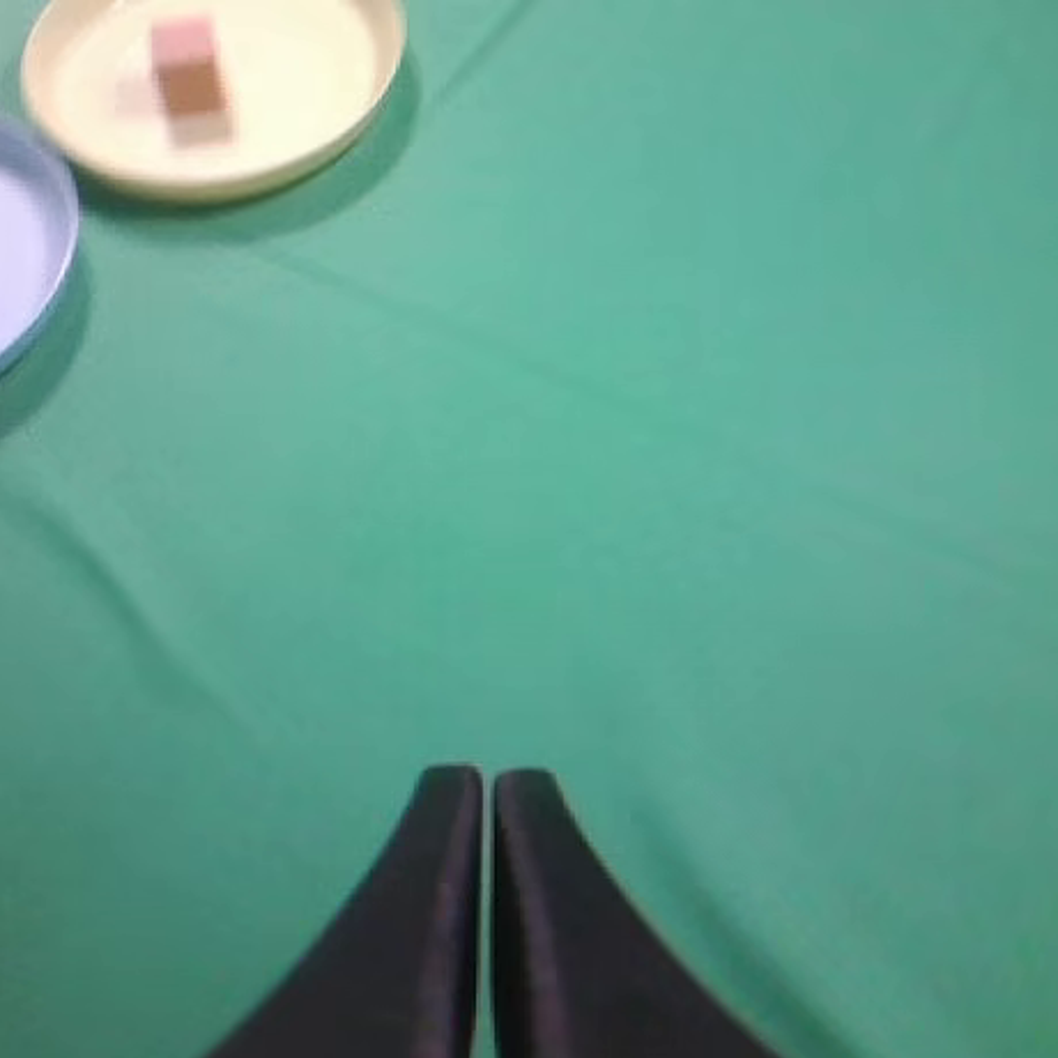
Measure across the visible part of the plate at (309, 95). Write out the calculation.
Actual size ~ 17.2 cm
Opposite edges: (24, 102), (380, 102)
Apparent size = 380 - 24 = 356 px
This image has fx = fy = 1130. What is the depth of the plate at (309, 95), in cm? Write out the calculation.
Distance = focal length * actual size / apparent size = 1130 * 17.2 / 356 = 54.6 cm
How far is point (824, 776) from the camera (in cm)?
40.4
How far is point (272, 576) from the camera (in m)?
0.437
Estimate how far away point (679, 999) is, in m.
0.075
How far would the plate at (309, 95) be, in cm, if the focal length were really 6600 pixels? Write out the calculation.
Distance = focal length * actual size / apparent size = 6600 * 17.2 / 356 = 318.9 cm
